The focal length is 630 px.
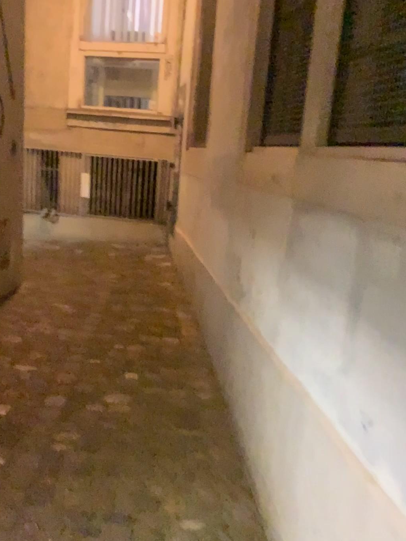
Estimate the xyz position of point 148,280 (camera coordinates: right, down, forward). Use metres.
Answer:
(-0.39, 0.07, 4.50)

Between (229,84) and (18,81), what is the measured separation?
1.37 metres

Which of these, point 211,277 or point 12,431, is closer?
point 12,431

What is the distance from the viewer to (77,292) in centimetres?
409

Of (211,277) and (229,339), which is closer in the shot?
(229,339)

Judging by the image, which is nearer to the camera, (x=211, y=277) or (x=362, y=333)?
(x=362, y=333)

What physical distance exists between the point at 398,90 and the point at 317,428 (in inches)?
31.9

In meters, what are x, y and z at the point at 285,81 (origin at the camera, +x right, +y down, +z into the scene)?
(0.30, -0.70, 2.37)

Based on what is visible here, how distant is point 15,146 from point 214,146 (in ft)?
4.13

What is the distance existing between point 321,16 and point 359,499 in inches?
49.3

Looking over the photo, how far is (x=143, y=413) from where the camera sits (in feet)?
8.38

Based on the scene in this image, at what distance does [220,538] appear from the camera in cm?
184

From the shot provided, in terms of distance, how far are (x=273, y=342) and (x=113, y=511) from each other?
28.9 inches

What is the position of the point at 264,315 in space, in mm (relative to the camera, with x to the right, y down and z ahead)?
(213, 157, 2184)

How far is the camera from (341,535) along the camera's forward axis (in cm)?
133

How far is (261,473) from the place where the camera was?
2.01m

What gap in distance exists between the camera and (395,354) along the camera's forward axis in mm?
1163

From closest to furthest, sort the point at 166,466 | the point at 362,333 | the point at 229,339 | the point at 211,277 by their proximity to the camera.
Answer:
1. the point at 362,333
2. the point at 166,466
3. the point at 229,339
4. the point at 211,277

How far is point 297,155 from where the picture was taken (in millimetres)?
1900

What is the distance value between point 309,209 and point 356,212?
353 mm

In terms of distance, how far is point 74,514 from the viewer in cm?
189

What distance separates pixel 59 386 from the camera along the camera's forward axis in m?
2.72

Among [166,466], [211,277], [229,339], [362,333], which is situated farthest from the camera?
[211,277]
